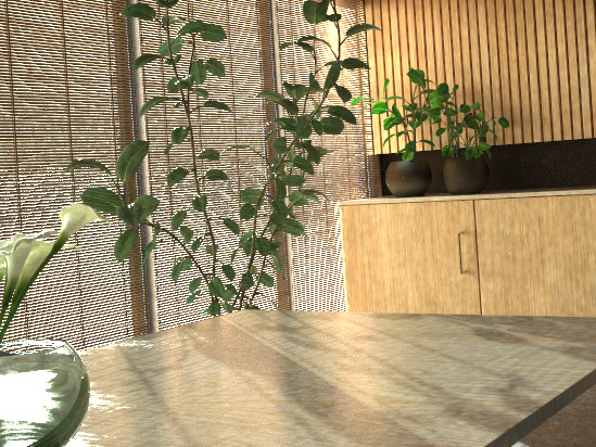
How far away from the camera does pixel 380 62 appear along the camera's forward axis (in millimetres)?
8128

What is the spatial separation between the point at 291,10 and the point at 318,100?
29.1 inches

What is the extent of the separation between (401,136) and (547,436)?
347 centimetres

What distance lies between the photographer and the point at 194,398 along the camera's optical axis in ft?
8.53

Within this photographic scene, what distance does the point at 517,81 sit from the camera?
745cm

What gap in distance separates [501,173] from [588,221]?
4.29 ft

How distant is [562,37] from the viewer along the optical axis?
721 centimetres

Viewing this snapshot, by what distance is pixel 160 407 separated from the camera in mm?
2533

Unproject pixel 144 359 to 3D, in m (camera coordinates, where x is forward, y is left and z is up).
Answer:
(3.24, 0.50, -0.45)

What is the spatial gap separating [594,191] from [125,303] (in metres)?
3.24

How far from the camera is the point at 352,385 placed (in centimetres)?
261

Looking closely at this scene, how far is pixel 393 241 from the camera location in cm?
751

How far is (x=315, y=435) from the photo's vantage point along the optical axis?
214cm

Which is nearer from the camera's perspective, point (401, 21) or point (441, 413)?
point (441, 413)

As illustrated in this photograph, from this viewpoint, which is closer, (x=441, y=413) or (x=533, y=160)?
(x=441, y=413)

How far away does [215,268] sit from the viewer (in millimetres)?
5922

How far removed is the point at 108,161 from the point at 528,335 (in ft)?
10.6

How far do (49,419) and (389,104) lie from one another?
637 cm

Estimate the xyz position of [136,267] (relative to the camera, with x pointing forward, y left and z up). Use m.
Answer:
(5.86, 0.96, -0.26)

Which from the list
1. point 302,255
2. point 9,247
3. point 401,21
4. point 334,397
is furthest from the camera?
point 401,21

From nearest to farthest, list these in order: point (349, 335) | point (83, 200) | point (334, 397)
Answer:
point (334, 397) → point (349, 335) → point (83, 200)

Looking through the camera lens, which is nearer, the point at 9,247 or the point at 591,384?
the point at 9,247

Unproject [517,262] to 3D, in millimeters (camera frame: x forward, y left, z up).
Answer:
(6943, -1595, -281)
